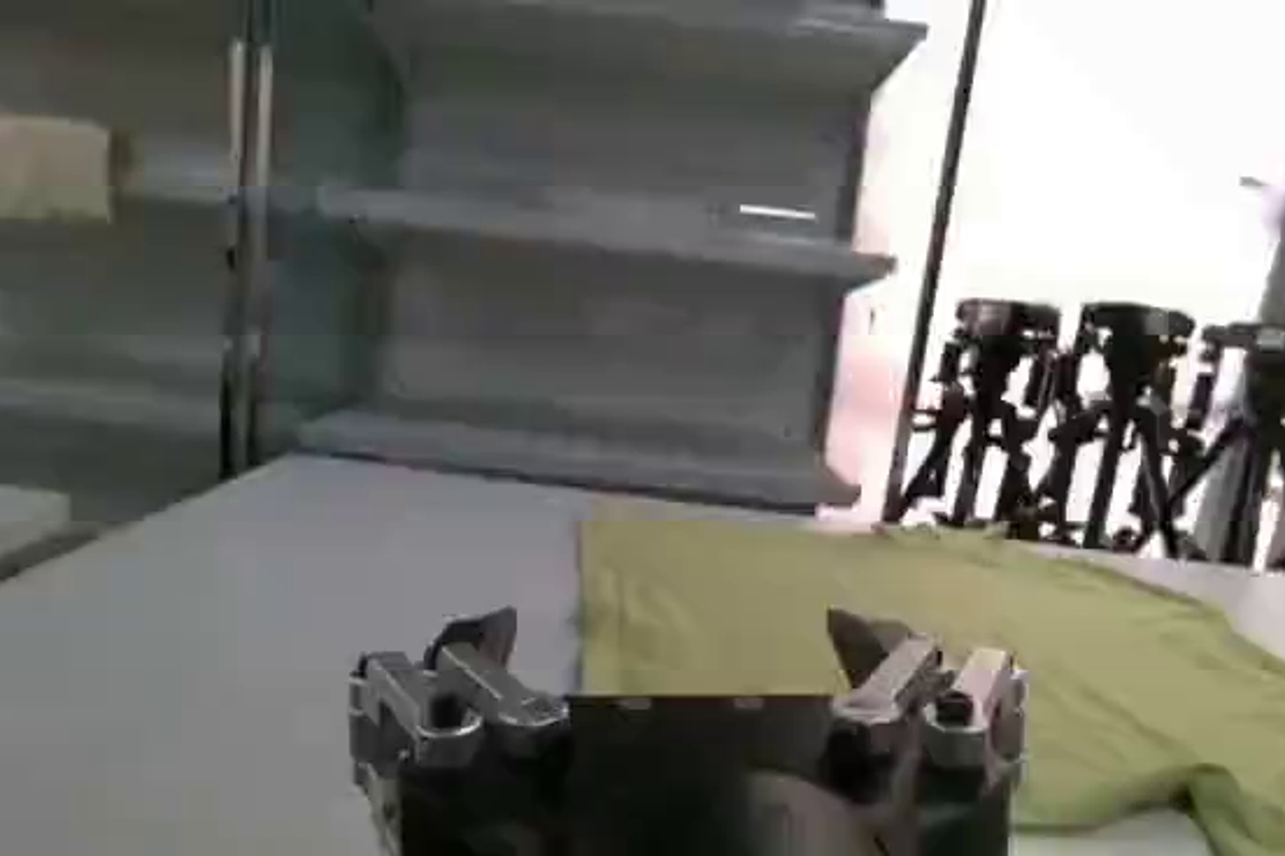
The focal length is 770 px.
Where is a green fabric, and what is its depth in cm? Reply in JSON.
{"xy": [1174, 715], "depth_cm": 44.3}
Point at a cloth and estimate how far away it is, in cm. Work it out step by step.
Location: (40, 157)
Opposite edges: (44, 117), (44, 219)
Apparent size = 219 − 117 = 102 px
True size ≈ 15.0 cm
Distance = focal length × true size / apparent size = 770 × 15.0 / 102 = 113.2 cm
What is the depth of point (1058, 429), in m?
1.315
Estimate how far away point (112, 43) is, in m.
1.448
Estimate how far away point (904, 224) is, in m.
1.601
